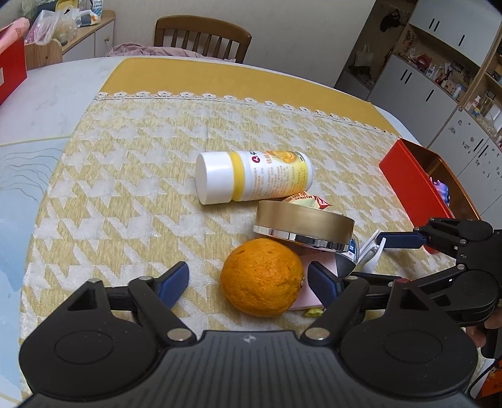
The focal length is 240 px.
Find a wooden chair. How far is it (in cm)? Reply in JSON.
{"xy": [202, 39], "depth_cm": 85.3}
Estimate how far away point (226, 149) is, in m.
0.266
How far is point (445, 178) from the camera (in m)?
0.364
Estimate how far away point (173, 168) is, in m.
0.226
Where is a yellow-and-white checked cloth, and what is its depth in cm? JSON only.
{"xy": [132, 176], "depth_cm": 20.6}
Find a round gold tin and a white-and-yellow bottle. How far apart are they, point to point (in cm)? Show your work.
Round gold tin: at (303, 224), depth: about 14.3 cm
White-and-yellow bottle: at (253, 179), depth: about 19.4 cm
Offset across the image: about 4.6 cm
Depth offset = 19.4 - 14.3 = 5.1 cm
Straight-line distance = sqrt(offset across the image^2 + depth offset^2) = sqrt(4.6^2 + 5.1^2) = 6.9 cm
